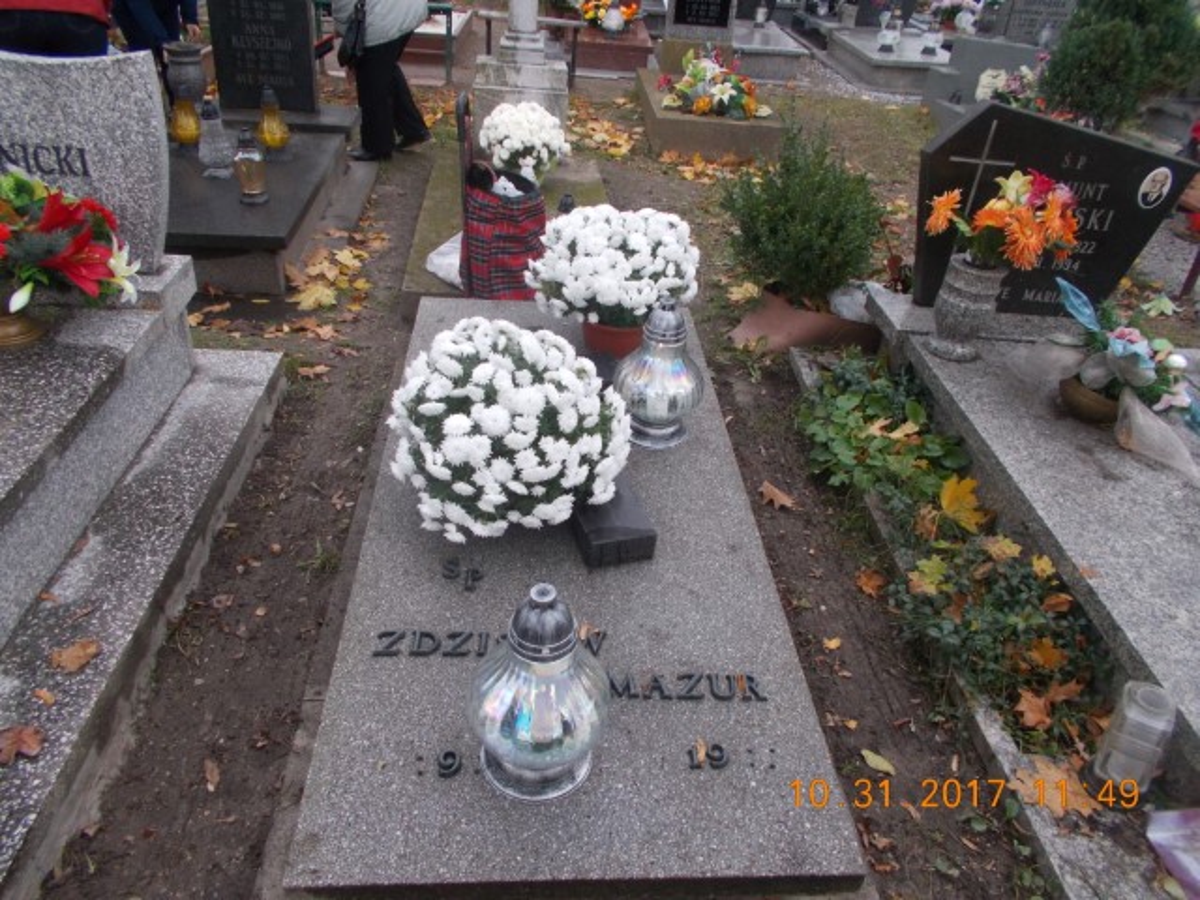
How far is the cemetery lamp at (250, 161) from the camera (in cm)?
345.0
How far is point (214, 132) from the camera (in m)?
3.627
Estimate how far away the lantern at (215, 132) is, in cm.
368.9
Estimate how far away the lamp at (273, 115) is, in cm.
389.7
